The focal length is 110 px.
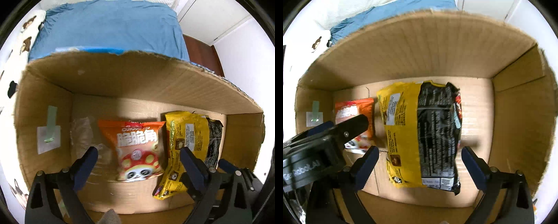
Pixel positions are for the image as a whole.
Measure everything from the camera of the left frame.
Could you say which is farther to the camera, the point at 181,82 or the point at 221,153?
the point at 221,153

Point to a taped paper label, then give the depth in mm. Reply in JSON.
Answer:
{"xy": [49, 137], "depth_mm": 88}

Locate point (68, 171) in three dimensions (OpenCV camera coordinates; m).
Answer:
(-0.057, 0.043, 0.062)

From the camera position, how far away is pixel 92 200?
14.3cm

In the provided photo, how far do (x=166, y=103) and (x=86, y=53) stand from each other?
5.45 inches

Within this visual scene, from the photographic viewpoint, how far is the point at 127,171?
0.11 m

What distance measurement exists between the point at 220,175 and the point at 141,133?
0.09 m

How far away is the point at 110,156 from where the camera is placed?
149mm

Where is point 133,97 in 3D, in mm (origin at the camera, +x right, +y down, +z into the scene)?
(-7, -27, 144)

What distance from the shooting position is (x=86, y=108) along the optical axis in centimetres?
14.4

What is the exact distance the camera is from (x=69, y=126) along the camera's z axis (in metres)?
0.14

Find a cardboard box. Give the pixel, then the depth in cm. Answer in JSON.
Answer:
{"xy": [120, 77], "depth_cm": 8.2}

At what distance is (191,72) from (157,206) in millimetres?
244

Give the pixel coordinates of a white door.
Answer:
[211,19]

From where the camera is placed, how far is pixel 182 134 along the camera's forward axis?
5.47 inches

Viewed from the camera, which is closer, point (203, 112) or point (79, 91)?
point (79, 91)

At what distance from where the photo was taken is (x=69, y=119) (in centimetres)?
13.5

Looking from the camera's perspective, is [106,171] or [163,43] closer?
[106,171]

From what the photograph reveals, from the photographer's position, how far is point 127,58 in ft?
0.18

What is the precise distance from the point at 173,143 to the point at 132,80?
10.6 centimetres

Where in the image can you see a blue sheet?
[107,29]

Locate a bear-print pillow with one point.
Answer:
(27, 28)
